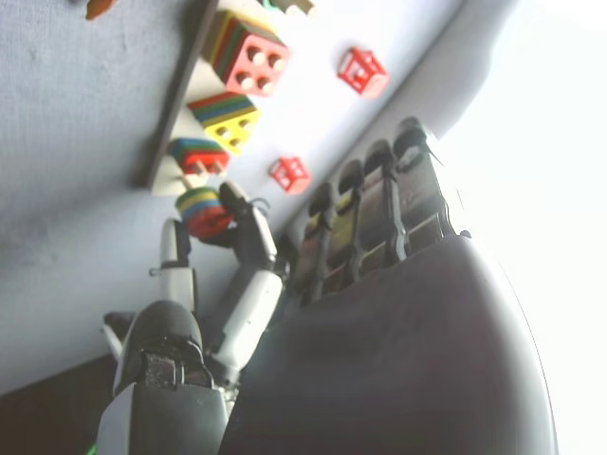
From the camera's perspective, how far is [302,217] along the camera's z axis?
622 millimetres

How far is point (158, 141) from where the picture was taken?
25.4 cm

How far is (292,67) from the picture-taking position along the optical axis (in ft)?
0.893

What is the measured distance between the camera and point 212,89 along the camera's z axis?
222 mm

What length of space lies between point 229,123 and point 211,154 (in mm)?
34

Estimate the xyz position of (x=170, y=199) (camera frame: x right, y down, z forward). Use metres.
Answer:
(-0.160, -0.039, 0.327)

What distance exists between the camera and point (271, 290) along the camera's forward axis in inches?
10.57

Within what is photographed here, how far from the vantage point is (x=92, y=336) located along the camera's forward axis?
519 mm

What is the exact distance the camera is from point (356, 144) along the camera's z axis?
49.3 cm

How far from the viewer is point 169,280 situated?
267mm

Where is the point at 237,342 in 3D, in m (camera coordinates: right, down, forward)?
(-0.070, 0.089, 0.256)

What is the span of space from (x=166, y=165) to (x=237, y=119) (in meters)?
0.088

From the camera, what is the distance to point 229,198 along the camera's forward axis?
0.275m

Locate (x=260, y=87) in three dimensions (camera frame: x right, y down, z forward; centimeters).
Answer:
(-4.0, -9.7, 20.1)
